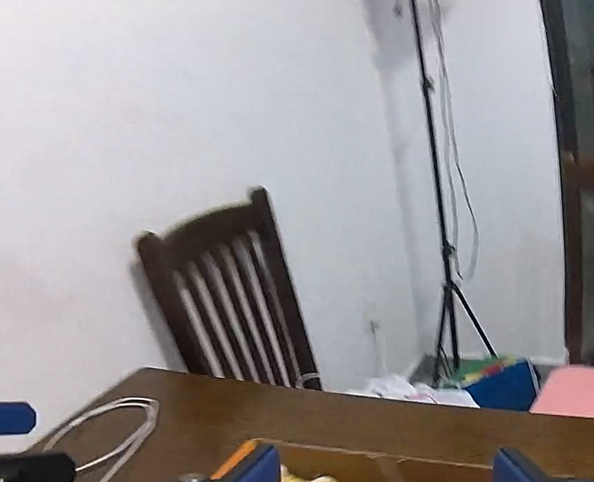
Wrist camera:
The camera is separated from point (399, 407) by 0.60 meters.
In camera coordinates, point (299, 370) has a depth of 1.23 meters.
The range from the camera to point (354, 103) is 1.66 meters.
